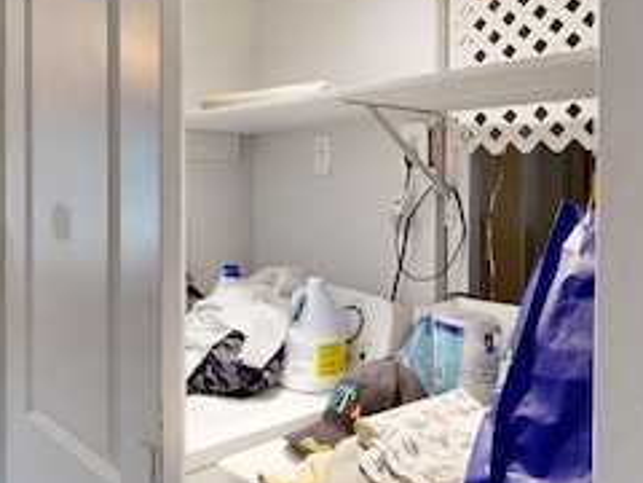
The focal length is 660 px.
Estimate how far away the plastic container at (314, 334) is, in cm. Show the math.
Edge pixels: (320, 276), (310, 393)
Actual size ≈ 27.9 cm
Size in the image = √((320 - 310)² + (393 - 276)²) = 117 px
Distance from the camera = focal length · actual size / size in the image = 660 · 27.9 / 117 = 157.4 cm
